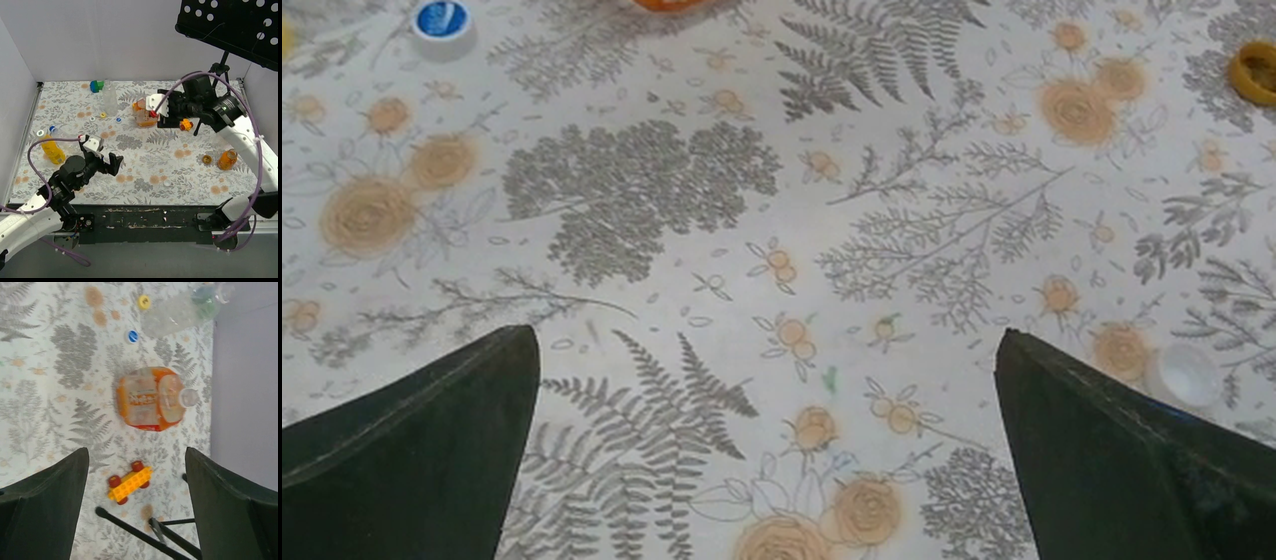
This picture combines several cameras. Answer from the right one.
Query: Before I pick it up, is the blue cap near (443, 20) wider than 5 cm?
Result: no
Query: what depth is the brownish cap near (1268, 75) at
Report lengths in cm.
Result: 46.7
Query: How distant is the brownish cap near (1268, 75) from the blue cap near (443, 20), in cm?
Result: 46.9
